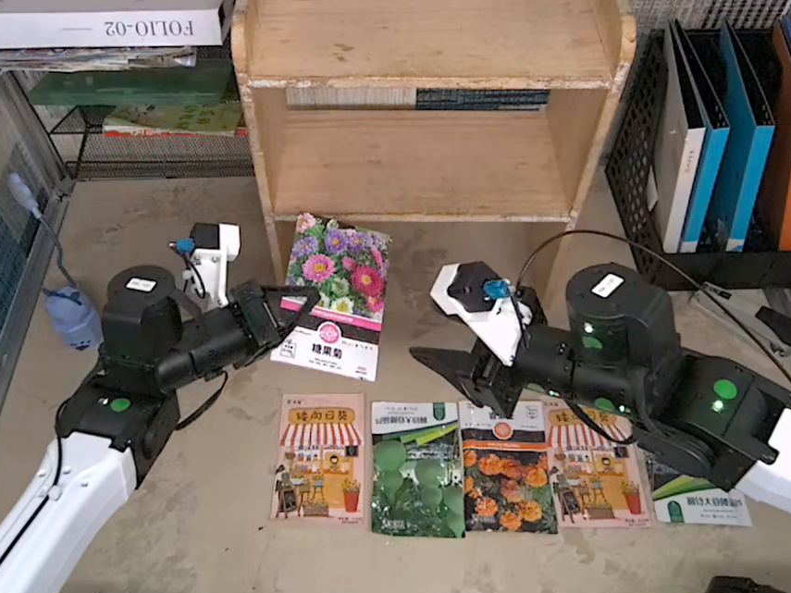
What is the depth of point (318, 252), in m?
0.768
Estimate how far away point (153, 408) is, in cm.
58.3
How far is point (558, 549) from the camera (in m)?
0.837
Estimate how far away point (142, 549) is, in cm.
83.8
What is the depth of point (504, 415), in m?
0.608
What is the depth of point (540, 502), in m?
0.864
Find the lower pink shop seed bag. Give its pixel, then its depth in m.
(319, 472), 0.892 m
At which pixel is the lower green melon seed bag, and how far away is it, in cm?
(418, 491), 87.4 cm
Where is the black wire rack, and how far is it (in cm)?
(174, 110), 103.9 cm
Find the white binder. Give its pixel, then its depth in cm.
(680, 155), 87.3 cm
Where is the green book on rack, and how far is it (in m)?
(140, 97), 0.953 m
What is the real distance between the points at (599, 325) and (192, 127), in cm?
69.6
